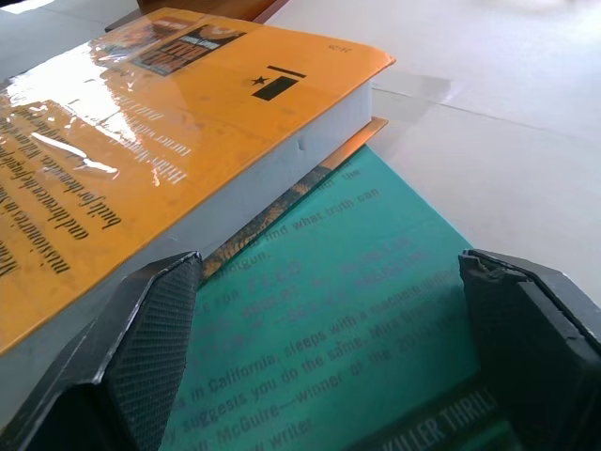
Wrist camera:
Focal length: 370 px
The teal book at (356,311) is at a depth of 0.101 m.
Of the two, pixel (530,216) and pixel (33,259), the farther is pixel (530,216).
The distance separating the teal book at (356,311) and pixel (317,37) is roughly 0.129 m.
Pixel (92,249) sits 0.099 m from the camera.
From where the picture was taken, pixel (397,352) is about 0.091 m away.
